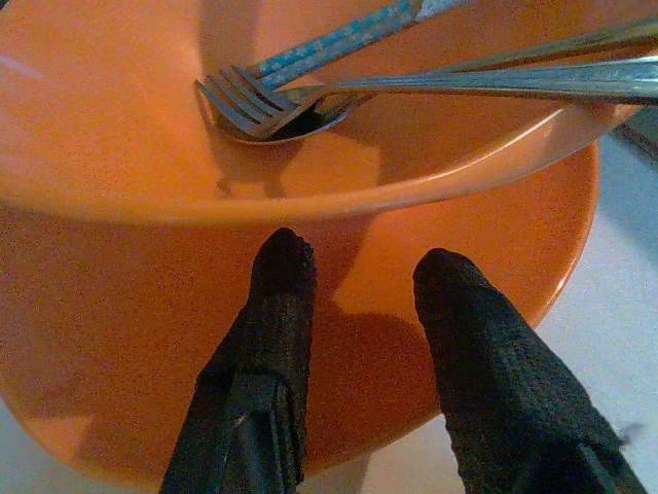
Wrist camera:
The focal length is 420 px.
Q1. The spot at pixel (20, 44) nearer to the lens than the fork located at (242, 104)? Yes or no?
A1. yes

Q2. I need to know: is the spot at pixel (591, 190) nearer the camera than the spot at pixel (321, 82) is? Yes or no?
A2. yes

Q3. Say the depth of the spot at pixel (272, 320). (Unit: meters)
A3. 0.07 metres

